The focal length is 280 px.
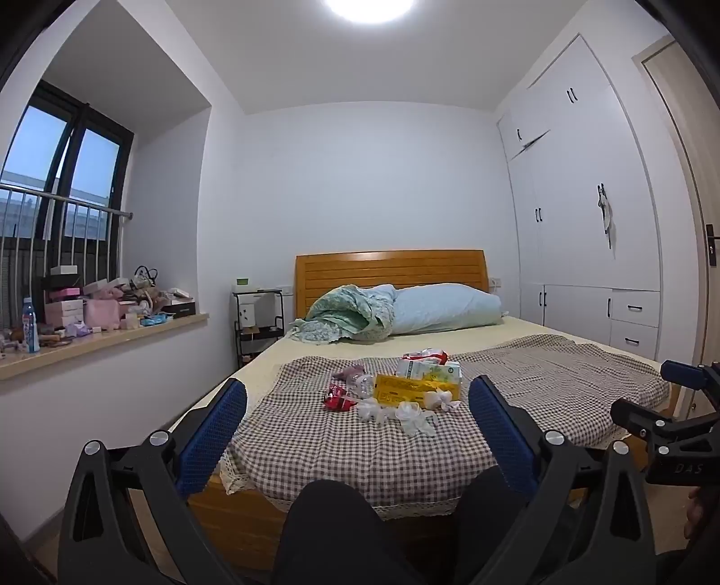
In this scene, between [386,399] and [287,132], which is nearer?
[386,399]

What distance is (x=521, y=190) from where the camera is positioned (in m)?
2.246

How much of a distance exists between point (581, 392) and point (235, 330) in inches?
93.77

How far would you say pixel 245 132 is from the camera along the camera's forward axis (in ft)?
7.773

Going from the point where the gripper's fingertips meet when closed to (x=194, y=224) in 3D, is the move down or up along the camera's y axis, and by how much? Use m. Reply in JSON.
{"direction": "up", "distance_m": 0.585}

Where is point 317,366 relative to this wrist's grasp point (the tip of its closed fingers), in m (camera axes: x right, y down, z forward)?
(-0.145, 0.202, 0.879)

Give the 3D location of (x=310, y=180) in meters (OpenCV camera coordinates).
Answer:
(-0.431, -1.150, 2.422)

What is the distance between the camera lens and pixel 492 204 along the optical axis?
8.058 feet

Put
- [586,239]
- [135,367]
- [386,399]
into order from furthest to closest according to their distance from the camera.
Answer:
[586,239], [135,367], [386,399]

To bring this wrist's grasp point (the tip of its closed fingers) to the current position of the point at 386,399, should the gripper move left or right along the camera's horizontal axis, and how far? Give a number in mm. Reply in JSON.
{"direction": "right", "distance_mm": 79}

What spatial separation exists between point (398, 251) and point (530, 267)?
1.315m

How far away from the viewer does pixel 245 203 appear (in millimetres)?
2400

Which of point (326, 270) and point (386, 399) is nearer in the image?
point (386, 399)

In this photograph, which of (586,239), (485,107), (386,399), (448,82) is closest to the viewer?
(386,399)

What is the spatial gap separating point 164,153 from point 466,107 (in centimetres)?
307.9

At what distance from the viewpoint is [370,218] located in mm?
2454

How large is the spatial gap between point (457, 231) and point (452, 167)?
0.678 metres

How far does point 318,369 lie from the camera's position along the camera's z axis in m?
1.003

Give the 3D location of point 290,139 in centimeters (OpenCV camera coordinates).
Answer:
(-65.9, -163.9, 239.7)

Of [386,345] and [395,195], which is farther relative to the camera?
[395,195]

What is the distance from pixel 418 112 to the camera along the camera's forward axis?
2.402 metres

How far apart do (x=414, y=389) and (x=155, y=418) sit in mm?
1361

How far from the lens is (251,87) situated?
1922 millimetres

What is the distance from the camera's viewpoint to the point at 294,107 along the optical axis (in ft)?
7.810

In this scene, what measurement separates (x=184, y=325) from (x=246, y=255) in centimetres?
110.1

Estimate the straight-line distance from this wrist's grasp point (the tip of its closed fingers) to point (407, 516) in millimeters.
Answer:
479

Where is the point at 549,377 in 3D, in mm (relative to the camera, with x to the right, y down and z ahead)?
(675, 262, 771)
